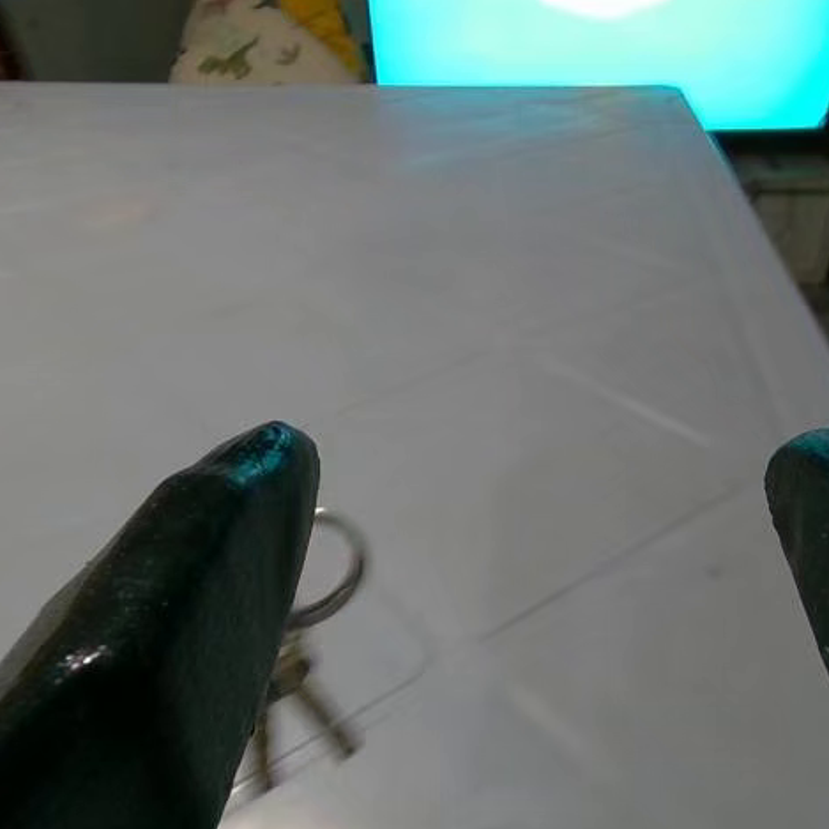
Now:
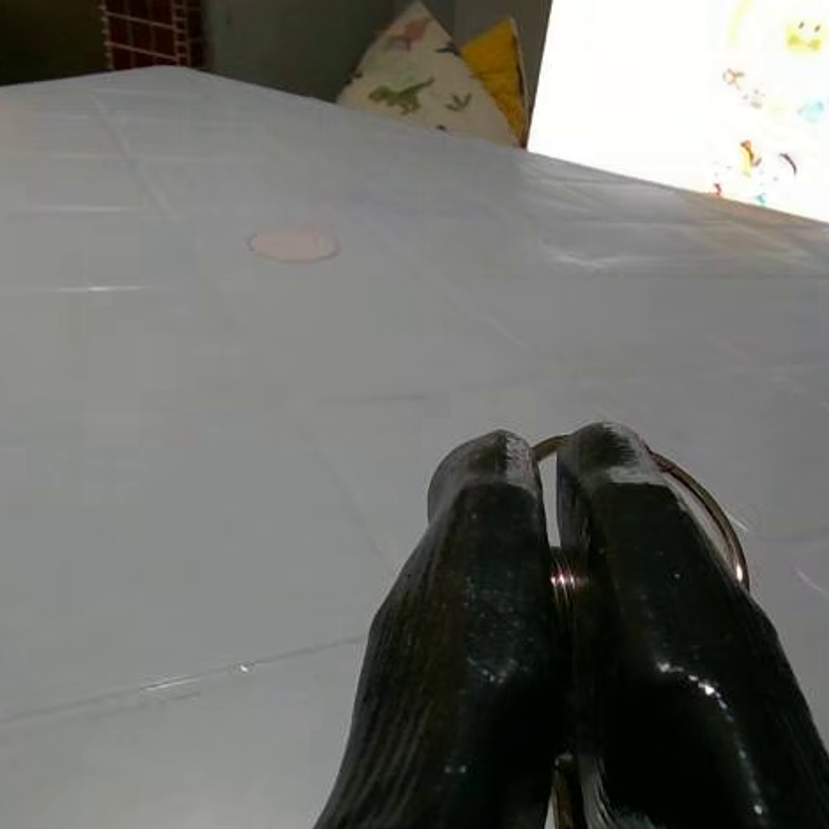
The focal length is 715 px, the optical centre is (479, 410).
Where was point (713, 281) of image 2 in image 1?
[503, 160]
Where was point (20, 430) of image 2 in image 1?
out of view
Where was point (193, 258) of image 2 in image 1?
[19, 249]
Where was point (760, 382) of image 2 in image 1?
[530, 230]
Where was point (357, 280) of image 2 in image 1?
[173, 231]
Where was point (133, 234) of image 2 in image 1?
out of view
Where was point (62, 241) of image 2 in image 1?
out of view
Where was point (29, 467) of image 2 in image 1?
out of view
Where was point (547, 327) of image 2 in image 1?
[344, 230]
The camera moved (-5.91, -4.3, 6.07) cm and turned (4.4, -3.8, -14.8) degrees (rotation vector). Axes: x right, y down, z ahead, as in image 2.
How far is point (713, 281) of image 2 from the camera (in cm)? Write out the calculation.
Match in image 1: (503, 160)
Lens distortion: small
Without the rotation = (503, 160) rotated by (-4.4, 3.8, 14.8) degrees = (604, 238)
Shift in x = 604 - 713 = -109 px
Pixels from centre = 604 - 479 = 125 px
Depth = (focal length * move right - pixels from centre * move ahead) / shift = (715 * (-5.91) - 125 * 6.07) / (-109) = (-4225.65 - 758.75) / (-109) = -4984.4 / (-109) = 45.7 cm
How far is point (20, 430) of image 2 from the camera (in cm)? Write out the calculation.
Match in image 1: out of view, so can't triangulate
Depth by eye ≈ 22.8 cm
